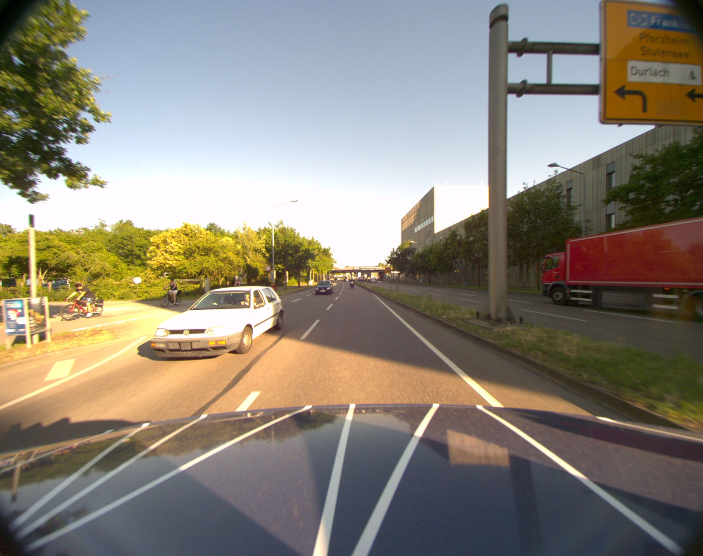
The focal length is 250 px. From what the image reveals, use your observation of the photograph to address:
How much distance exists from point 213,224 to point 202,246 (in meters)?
51.6

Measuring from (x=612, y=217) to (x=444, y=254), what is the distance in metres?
21.2

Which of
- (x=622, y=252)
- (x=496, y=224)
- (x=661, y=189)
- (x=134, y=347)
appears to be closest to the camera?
(x=496, y=224)

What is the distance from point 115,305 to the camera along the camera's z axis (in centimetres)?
1901

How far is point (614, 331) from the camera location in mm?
7234

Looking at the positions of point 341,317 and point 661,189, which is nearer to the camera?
point 341,317

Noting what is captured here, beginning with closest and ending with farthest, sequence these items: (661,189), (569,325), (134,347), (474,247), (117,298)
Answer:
(134,347), (569,325), (661,189), (117,298), (474,247)

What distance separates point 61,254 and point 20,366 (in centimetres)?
2724

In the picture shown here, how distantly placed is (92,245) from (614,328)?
38.6 m

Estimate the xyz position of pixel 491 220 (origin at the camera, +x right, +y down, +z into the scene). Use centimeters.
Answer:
(336, -148, 602)

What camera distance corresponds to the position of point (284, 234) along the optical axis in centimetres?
3134

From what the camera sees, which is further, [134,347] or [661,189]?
[661,189]

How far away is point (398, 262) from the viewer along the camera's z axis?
7173 centimetres

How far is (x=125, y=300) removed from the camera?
72.5 feet

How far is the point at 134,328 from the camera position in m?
9.36

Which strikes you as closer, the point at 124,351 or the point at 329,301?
the point at 124,351

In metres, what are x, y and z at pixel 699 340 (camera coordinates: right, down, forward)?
(8.68, 1.50, 6.18)

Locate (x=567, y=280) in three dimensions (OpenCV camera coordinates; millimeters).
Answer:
(11102, -3, 12748)

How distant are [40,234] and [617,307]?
45327mm

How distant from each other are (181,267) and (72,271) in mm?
11600

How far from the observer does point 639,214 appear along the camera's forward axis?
1679 cm

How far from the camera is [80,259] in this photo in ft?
79.3

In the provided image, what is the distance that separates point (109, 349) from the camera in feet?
21.4
